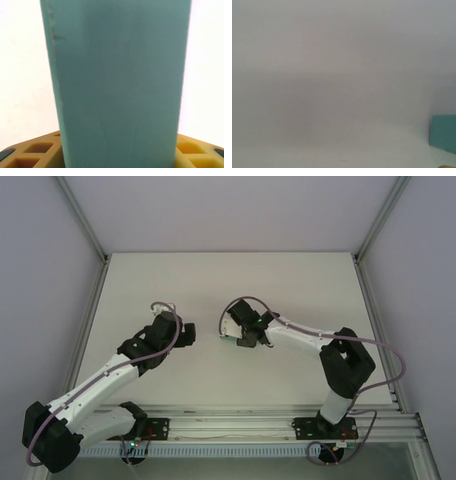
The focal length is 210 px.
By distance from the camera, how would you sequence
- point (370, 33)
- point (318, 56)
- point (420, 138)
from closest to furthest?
point (420, 138) < point (318, 56) < point (370, 33)

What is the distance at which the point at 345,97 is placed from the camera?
279 mm

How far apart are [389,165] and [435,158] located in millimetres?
61

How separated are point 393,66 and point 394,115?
0.247 ft

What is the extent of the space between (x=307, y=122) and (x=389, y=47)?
169mm

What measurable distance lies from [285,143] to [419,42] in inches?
9.90

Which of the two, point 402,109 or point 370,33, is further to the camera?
point 370,33

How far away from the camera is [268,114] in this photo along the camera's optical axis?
0.831 ft

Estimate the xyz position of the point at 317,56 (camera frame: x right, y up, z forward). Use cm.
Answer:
(-3.9, 3.9, 30.0)

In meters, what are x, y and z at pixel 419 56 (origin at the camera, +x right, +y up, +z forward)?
(0.113, 0.040, 0.327)

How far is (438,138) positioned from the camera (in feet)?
0.840

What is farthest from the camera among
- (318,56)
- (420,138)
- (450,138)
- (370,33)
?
(370,33)

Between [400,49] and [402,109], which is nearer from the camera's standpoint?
[402,109]

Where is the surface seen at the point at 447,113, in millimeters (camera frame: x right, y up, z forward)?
(141, -41, 291)

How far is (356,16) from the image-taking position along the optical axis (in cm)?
34.3

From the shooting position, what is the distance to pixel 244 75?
0.271 m

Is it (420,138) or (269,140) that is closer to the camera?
(269,140)

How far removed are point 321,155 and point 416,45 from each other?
0.724 feet

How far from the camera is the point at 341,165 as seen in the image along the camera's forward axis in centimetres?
24.0

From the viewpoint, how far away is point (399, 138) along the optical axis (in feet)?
0.871

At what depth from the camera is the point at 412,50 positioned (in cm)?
32.9

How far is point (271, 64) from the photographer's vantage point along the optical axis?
11.17 inches

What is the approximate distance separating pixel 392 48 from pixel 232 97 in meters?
0.238
